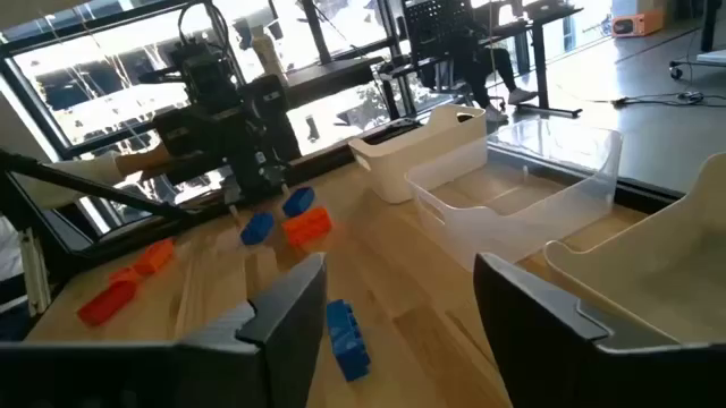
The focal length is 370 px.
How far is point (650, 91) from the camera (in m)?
2.970
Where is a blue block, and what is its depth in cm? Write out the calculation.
Pixel: (298, 203)
Opposite edges: (286, 215), (312, 189)
Apparent size = √((312 − 286)² + (215 − 189)²) = 37 px
Actual size ≈ 6.4 cm
Depth = focal length × actual size / apparent size = 370 × 6.4 / 37 = 64.0 cm
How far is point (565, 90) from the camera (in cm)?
360.9
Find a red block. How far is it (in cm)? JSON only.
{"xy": [111, 299], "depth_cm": 49.9}
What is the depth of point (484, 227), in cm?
32.7
